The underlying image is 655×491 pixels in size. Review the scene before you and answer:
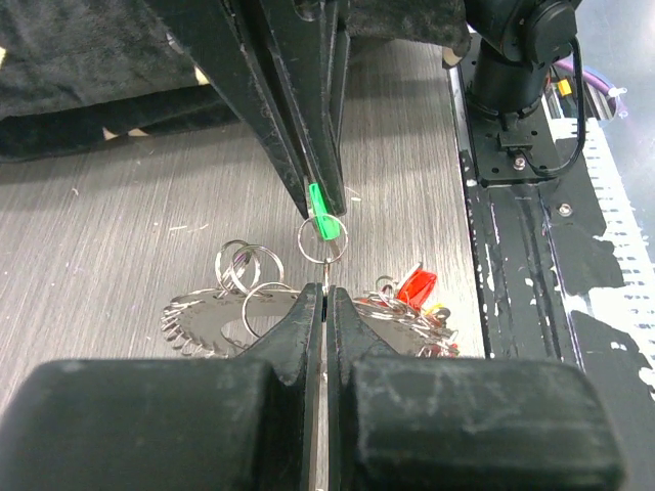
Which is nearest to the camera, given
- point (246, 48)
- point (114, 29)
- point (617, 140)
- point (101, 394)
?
point (101, 394)

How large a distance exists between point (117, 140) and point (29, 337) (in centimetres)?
22.3

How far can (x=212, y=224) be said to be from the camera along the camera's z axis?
1.243 ft

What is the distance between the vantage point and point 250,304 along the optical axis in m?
0.166

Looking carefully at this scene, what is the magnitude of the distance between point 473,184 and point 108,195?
361mm

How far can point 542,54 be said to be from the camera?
295mm

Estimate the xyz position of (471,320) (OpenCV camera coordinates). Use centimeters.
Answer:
(10.9, 5.6, 30.4)

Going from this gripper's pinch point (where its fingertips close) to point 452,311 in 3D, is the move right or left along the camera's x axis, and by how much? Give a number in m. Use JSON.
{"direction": "right", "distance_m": 0.099}

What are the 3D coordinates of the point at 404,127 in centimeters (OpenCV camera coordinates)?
(7.7, -12.0, 40.1)

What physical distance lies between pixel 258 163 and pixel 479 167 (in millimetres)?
212

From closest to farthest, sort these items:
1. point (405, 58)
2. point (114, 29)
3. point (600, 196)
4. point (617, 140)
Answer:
1. point (114, 29)
2. point (600, 196)
3. point (617, 140)
4. point (405, 58)

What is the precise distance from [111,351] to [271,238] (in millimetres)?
164

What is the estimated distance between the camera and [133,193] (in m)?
0.410

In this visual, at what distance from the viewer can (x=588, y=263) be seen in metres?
0.310

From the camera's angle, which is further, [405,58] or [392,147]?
[405,58]

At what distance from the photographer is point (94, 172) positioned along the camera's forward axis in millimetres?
430

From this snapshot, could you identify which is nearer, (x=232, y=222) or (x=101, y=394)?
(x=101, y=394)

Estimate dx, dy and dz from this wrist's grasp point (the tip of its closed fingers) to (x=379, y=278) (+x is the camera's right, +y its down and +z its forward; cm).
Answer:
(4.4, 0.9, 17.8)

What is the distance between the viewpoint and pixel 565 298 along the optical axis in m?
0.300

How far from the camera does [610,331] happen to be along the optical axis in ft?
0.935

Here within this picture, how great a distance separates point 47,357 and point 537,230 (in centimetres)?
42.6

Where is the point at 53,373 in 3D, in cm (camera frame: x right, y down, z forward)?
(-2.3, 1.1, 3.4)

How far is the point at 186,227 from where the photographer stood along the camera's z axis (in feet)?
1.250

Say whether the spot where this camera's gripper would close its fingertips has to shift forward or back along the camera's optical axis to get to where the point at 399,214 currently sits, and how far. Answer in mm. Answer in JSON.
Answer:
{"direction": "forward", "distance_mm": 206}

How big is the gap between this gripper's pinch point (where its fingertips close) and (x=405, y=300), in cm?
4.5

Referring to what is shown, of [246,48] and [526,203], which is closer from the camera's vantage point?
[246,48]

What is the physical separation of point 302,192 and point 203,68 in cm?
5.5
